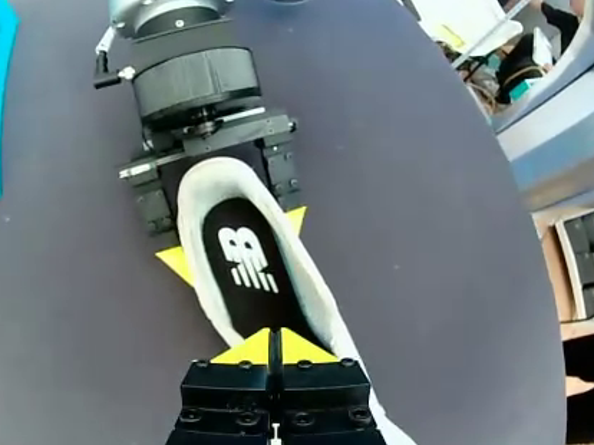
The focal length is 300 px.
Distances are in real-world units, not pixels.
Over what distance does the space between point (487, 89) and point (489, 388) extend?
67.18 inches

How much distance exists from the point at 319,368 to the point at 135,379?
22.6 centimetres

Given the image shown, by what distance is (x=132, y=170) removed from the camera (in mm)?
187

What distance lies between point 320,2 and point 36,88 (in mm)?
421

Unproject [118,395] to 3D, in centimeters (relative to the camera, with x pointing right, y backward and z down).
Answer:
(-16.2, -21.3, 16.3)

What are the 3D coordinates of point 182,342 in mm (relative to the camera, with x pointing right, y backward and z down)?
(-99, -239, 106)

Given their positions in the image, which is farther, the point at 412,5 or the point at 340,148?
the point at 412,5

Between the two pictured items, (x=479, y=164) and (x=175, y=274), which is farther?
(x=479, y=164)

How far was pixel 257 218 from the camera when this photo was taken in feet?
0.769

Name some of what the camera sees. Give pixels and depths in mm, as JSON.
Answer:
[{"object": "dark insole", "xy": [253, 272], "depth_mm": 232}]

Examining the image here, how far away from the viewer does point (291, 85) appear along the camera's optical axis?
31.8 centimetres

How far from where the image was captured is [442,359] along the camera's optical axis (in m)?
0.283

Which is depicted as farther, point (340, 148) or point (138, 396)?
point (340, 148)

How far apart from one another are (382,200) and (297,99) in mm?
142

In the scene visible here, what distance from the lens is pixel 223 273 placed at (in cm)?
23.0

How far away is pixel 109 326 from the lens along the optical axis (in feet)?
0.744

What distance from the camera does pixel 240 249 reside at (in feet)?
0.765

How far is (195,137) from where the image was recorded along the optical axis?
0.186 metres
